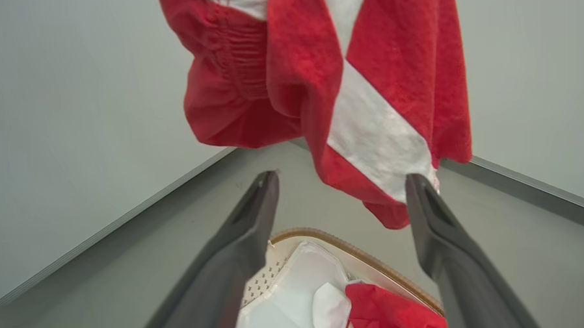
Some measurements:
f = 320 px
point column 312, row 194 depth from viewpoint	70.6 cm
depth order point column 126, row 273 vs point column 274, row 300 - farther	point column 126, row 273
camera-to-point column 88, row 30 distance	43.5 cm
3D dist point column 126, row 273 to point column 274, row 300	29.8 cm
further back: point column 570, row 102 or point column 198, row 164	point column 198, row 164
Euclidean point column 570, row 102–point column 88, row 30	71.4 cm
